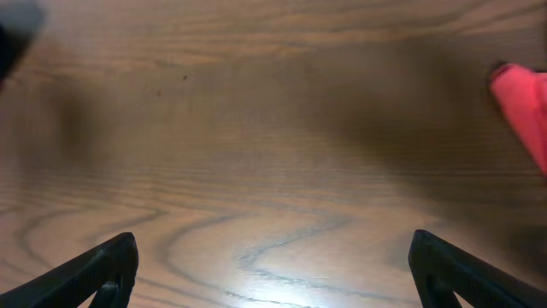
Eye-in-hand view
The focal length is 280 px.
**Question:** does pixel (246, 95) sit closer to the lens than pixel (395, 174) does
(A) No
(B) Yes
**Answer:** (A)

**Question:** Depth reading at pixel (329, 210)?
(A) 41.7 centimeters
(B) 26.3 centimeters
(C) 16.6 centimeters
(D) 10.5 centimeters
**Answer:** (B)

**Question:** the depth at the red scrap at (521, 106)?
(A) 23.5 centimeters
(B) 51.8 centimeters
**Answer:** (A)

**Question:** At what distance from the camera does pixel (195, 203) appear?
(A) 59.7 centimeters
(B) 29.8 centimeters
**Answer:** (B)

